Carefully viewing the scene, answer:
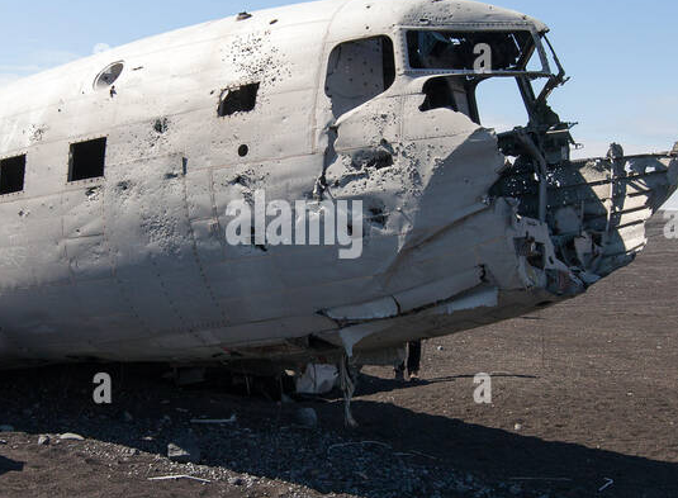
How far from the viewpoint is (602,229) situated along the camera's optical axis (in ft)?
37.8

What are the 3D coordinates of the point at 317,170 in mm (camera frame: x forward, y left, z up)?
(10511, 255, 893)

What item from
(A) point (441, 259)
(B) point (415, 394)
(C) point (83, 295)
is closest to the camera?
(A) point (441, 259)

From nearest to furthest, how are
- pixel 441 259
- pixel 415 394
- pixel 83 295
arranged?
pixel 441 259, pixel 83 295, pixel 415 394

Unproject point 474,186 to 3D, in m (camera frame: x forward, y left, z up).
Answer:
(9.96, -1.44, 0.66)

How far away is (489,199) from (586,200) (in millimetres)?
2126

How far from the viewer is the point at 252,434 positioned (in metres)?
13.5

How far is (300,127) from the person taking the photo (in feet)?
35.2

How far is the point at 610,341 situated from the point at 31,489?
807 inches

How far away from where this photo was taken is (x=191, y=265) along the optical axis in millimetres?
11299

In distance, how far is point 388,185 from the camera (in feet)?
33.4

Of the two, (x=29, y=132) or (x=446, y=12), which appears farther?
(x=29, y=132)

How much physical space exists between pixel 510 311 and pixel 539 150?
6.31ft

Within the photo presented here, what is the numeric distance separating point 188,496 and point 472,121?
5571 mm

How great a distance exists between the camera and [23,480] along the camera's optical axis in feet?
36.1

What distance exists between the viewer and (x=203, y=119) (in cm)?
1143

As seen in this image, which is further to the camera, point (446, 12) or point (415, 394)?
point (415, 394)

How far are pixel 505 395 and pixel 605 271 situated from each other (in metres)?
8.04

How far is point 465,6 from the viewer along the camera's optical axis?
37.2 ft

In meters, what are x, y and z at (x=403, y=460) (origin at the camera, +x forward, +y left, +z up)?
(12.89, -0.90, -2.98)

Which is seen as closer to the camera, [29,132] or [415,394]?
[29,132]

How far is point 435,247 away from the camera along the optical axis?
33.5ft

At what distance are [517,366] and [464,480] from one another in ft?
35.4
